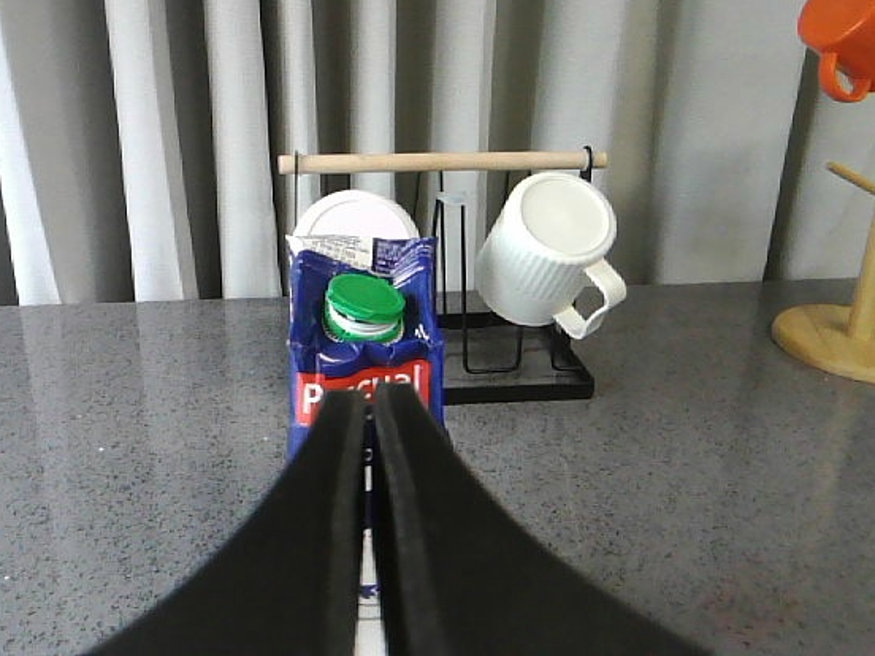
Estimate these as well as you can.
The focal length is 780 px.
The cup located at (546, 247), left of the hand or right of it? right
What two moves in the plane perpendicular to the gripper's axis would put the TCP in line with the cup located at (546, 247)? right by 11.2 centimetres, down by 11.2 centimetres
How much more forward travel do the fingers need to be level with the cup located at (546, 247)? 38.5 centimetres
